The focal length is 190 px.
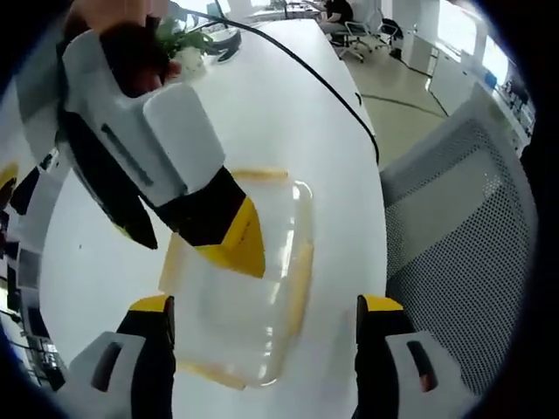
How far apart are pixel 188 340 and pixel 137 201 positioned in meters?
0.178

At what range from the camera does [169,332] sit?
0.064 meters

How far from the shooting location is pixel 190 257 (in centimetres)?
21.5

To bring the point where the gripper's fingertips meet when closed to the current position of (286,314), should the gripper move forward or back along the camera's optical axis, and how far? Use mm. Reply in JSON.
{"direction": "forward", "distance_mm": 50}

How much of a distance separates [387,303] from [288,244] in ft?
0.425

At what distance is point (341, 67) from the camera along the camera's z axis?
36.6 centimetres

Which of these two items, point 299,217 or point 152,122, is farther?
point 299,217

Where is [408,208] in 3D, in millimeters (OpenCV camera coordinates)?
(173, -5, 194)

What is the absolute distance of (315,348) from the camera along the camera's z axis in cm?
15.4

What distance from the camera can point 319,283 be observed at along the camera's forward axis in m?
0.184

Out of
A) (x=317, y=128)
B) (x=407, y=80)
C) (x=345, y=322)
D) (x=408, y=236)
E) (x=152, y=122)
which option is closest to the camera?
(x=152, y=122)

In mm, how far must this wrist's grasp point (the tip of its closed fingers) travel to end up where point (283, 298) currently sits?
72

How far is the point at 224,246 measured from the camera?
6.5 centimetres

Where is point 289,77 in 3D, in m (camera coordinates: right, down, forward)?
(0.037, -0.321, 0.357)

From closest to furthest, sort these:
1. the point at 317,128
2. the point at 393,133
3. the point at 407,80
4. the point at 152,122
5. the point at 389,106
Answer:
the point at 152,122 < the point at 317,128 < the point at 393,133 < the point at 389,106 < the point at 407,80

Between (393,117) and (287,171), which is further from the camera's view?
(393,117)

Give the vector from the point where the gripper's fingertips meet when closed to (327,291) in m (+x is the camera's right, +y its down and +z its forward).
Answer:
(0.060, 0.034, 0.055)

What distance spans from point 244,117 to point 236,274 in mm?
267

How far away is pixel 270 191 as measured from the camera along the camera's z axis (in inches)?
9.27

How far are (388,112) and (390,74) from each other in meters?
1.163

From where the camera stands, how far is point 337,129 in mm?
266

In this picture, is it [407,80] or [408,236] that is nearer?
[408,236]

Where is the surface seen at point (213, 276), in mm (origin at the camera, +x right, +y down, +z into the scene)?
(-71, 76, 201)

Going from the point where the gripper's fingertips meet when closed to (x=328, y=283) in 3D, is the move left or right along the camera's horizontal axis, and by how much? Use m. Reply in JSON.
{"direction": "right", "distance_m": 0.061}

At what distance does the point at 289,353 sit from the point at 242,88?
0.492m

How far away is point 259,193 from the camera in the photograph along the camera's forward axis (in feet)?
0.776

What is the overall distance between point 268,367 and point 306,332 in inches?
2.38
